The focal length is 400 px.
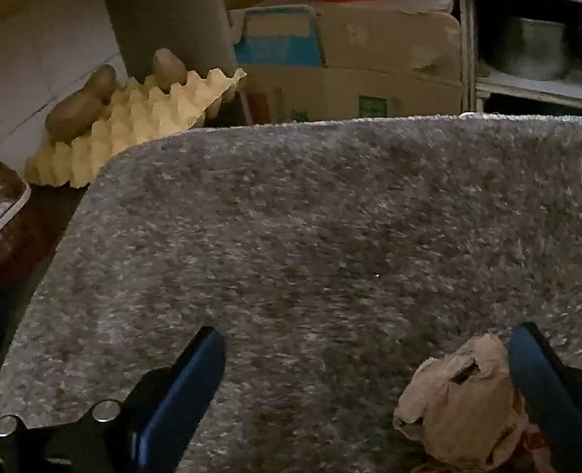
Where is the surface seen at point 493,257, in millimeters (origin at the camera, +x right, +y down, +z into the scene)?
(93, 10, 167)

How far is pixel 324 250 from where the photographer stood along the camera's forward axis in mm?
192

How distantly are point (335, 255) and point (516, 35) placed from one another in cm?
61.9

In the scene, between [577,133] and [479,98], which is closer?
[577,133]

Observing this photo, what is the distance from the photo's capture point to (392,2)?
476 millimetres

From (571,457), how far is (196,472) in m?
0.129

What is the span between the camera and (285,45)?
54.7cm

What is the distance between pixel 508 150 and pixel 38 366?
11.78 inches

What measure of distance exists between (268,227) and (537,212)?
141 millimetres

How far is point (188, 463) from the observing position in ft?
0.445

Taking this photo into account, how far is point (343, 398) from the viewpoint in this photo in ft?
0.468

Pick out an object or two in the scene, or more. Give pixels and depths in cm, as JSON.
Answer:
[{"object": "crumpled brown paper wad", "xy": [459, 410], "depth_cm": 9.9}, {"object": "grey shaggy rug", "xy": [429, 234], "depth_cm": 18.4}]

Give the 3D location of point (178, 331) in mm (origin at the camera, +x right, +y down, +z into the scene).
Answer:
(-54, 44, 180)

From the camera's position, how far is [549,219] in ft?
0.561

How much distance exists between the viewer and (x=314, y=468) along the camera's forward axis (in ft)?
0.414

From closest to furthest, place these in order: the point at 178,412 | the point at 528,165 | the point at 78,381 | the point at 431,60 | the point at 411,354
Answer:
the point at 178,412 → the point at 411,354 → the point at 78,381 → the point at 528,165 → the point at 431,60

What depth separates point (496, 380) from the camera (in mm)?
97

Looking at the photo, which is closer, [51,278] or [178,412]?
[178,412]
